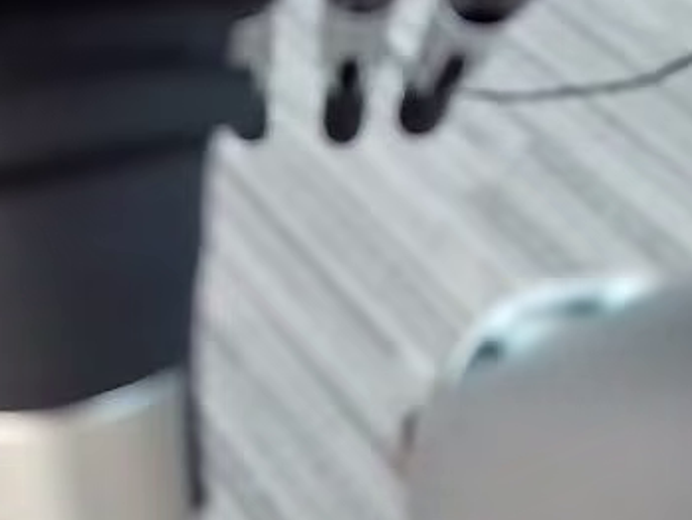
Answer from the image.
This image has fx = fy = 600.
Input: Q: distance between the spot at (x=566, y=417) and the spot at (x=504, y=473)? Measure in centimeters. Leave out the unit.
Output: 2.2
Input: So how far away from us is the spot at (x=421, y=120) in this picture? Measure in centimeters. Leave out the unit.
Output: 20.0
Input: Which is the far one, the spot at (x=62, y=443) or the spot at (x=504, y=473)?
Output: spot at (x=504, y=473)
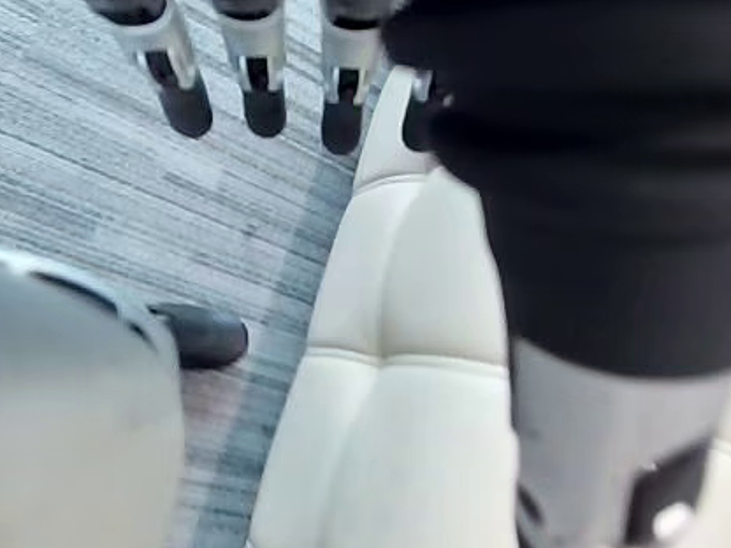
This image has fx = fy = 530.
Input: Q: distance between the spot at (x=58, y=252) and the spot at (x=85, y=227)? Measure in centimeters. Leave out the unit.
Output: 3.5
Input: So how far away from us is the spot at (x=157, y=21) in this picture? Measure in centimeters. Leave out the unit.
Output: 11.7
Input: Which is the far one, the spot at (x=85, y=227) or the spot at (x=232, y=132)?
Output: spot at (x=232, y=132)
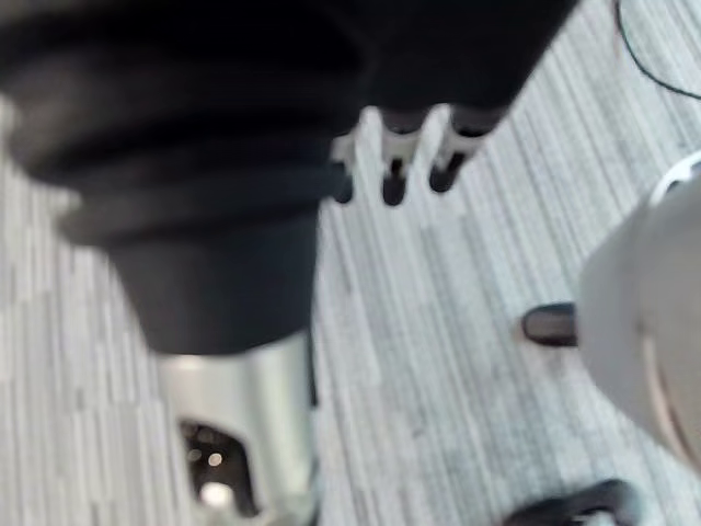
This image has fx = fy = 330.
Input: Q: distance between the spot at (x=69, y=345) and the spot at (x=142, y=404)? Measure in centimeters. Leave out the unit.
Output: 33.9
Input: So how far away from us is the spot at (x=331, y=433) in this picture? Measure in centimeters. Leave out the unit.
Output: 55.4
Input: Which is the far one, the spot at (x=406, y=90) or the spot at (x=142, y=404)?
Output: spot at (x=142, y=404)
